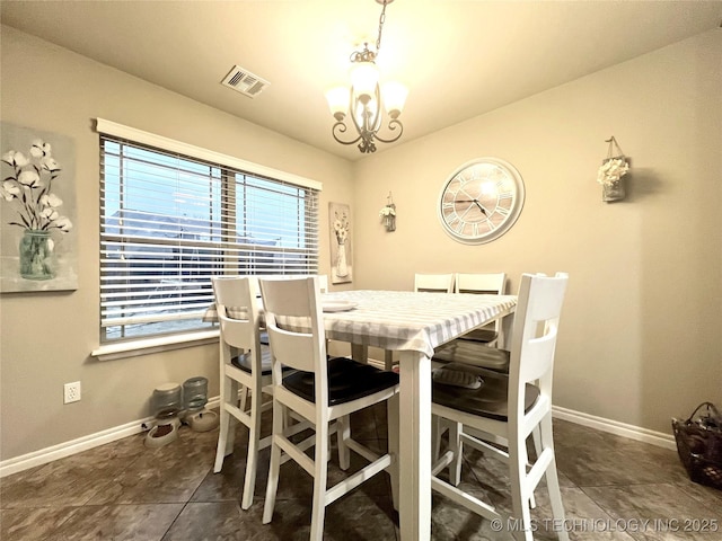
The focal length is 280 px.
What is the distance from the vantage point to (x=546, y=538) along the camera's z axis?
3.66ft

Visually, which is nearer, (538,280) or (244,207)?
(538,280)

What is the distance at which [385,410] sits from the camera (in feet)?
7.03

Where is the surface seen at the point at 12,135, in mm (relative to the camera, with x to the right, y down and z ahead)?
(-1851, -717, 1496)

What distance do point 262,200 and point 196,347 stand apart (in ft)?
4.54

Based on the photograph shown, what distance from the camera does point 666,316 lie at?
5.59ft

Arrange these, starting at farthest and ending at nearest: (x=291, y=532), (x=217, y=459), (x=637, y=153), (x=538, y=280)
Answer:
(x=637, y=153) → (x=217, y=459) → (x=291, y=532) → (x=538, y=280)

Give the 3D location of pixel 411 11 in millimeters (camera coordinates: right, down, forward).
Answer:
(260, -1339, 1455)

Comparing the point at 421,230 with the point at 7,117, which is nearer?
the point at 7,117

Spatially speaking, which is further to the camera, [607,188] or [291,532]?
[607,188]

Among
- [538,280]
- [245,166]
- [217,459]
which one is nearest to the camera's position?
[538,280]

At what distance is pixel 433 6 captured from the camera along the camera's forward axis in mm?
1432

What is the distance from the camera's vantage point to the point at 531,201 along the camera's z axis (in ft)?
7.17

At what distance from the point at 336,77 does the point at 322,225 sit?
4.82ft

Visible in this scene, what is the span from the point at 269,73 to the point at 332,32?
1.91 feet

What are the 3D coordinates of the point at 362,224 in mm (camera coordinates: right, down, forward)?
(20, -546, 3365)

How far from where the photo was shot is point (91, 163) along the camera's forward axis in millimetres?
1747

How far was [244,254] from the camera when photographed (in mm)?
2510

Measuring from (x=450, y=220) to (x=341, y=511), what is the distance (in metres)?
2.26

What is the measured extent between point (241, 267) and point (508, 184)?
236 centimetres

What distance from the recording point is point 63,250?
1628 mm

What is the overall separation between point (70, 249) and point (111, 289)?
1.02ft

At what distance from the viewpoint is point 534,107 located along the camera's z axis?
2.17m
